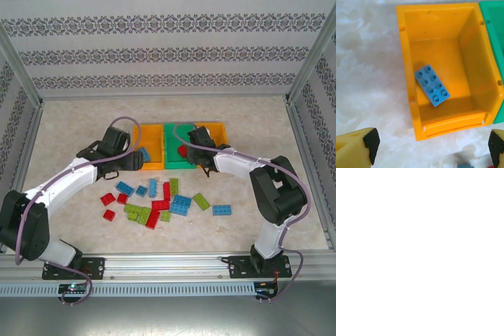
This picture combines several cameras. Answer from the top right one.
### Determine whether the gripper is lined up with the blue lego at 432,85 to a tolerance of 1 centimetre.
No

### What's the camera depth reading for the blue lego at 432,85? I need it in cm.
Around 21.9 centimetres

